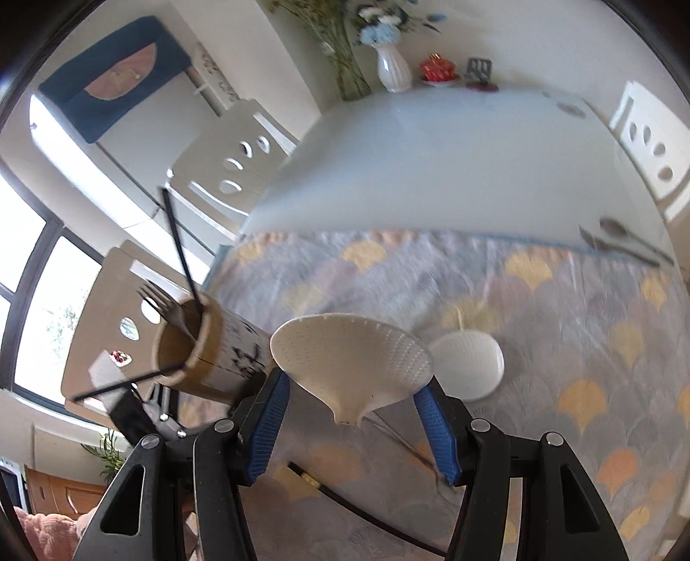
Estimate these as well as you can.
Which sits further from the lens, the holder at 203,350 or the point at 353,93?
The point at 353,93

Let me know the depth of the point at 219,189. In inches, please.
Approx. 20.0 inches

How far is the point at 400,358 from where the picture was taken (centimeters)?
Approx. 10.9 centimeters

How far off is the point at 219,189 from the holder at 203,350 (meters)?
Approx. 0.476 meters

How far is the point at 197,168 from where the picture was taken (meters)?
Approx. 0.452 meters

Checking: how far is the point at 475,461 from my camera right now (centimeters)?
Approx. 6.1 centimeters

